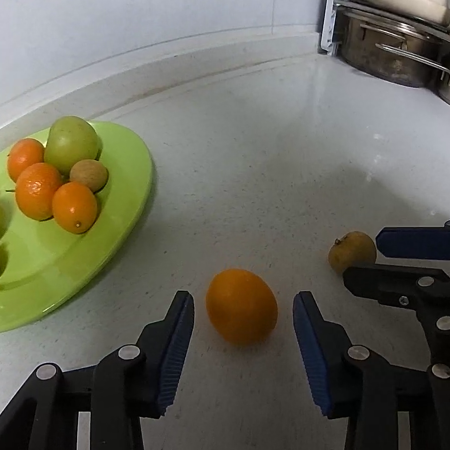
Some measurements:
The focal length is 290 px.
- Does the orange @ [242, 305] stay within the width that fits between gripper fingers opened to 2 centimetres?
A. Yes
B. No
- B
- The green plate @ [51, 263] is the target. Which way does the orange @ [242, 305] have to move in the image to reach it, right or left?
A. left
B. right
- A
